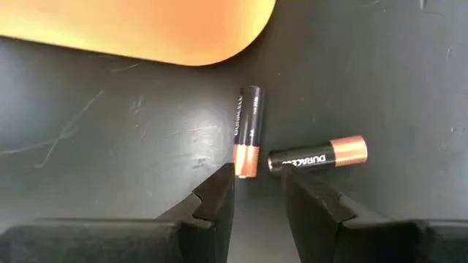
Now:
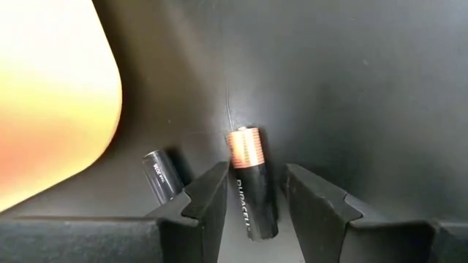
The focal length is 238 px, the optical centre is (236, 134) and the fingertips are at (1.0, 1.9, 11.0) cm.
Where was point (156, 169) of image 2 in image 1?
[254, 101]
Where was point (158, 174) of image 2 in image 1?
[254, 105]
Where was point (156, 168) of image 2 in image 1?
[255, 100]
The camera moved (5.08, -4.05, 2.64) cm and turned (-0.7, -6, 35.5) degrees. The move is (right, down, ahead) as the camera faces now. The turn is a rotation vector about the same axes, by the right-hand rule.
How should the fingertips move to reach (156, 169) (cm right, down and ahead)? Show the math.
In image 1: (254, 101)
Lens distortion: small
With the camera's turn undone = (254, 101) rotated by (0.7, 6, -35.5) degrees = (254, 86)
Parallax in x = 254 - 156 = 98 px
Pixels from centre = 254 - 236 = 18 px
Depth = (focal length · move right - pixels from centre · move ahead) / parallax = (238 · 5.08 - 18 · 2.64) / 98 = (1209.04 - 47.52) / 98 = 1161.52 / 98 = 11.9 cm
Right of the camera = (x - centre x) · depth / focal length = (156 - 236) · 11.9 / 238 = -4.0 cm
Down from the camera = (y - centre y) · depth / focal length = (169 - 134) · 11.9 / 238 = 1.8 cm
Offset = (right, down, depth) - fingertips = (-4.0, 1.8, 11.9) - (1.0, 1.9, 11.0) = (-5.0, -0.1, 0.9) cm
Would closing now pinch that exact spot? no
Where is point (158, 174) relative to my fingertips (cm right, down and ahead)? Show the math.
In image 1: (254, 105)
Lens distortion: small
With the camera's turn undone = (254, 105) rotated by (0.7, 6, -35.5) degrees = (256, 89)
Parallax in x = 256 - 158 = 98 px
Pixels from centre = 256 - 236 = 20 px
Depth = (focal length · move right - pixels from centre · move ahead) / parallax = (238 · 5.08 - 20 · 2.64) / 98 = (1209.04 - 52.8) / 98 = 1156.24 / 98 = 11.8 cm
Right of the camera = (x - centre x) · depth / focal length = (158 - 236) · 11.8 / 238 = -3.9 cm
Down from the camera = (y - centre y) · depth / focal length = (174 - 134) · 11.8 / 238 = 2.0 cm
Offset = (right, down, depth) - fingertips = (-3.9, 2.0, 11.8) - (1.0, 1.9, 11.0) = (-4.9, 0.1, 0.8) cm
Would closing now pinch that exact spot? maybe
